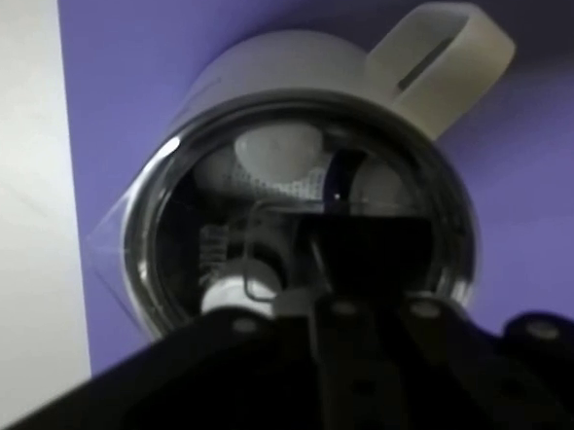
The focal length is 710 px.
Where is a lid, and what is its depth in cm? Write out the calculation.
Pixel: (288, 155)
Edges: (98, 227), (462, 187)
Size in pixels = sqrt((462 - 98)^2 + (227 - 187)^2) = 366 px
True size: about 8.4 cm
Depth = focal length * true size / size in pixels = 710 * 8.4 / 366 = 16.3 cm
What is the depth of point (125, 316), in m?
0.293
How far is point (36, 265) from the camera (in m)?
0.291
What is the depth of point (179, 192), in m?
0.169
